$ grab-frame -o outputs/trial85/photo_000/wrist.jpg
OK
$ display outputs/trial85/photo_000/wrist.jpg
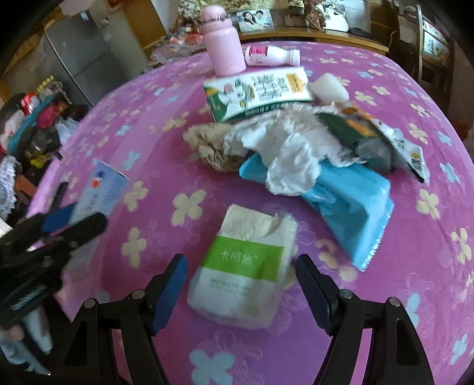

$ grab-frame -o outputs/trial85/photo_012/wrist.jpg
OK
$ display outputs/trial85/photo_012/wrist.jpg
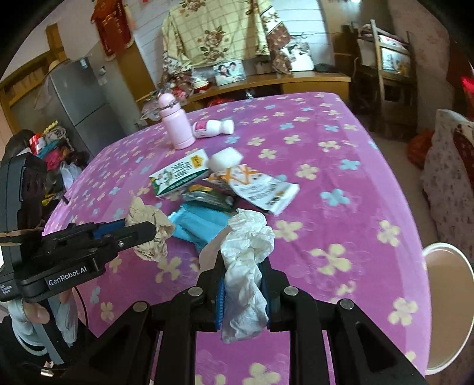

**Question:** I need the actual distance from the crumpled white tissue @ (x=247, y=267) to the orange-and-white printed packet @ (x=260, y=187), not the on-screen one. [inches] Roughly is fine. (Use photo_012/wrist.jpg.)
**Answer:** roughly 8 inches

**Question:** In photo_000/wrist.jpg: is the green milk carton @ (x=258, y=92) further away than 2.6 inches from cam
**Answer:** Yes.

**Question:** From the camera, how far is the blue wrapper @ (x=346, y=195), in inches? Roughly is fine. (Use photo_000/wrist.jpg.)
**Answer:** Maybe 4 inches.

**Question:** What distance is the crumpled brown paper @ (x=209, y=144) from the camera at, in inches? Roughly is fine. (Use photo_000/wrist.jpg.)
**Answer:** About 6 inches.

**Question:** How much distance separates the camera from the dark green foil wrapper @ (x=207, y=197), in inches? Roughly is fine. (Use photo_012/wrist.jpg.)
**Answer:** That's 10 inches.

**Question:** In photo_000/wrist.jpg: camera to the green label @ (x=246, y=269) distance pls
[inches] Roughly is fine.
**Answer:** I'd estimate 4 inches.

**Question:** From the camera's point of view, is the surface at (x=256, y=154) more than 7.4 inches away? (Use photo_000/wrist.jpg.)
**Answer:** No.

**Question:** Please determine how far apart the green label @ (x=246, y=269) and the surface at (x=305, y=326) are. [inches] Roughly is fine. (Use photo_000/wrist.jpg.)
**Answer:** Roughly 2 inches in a straight line.

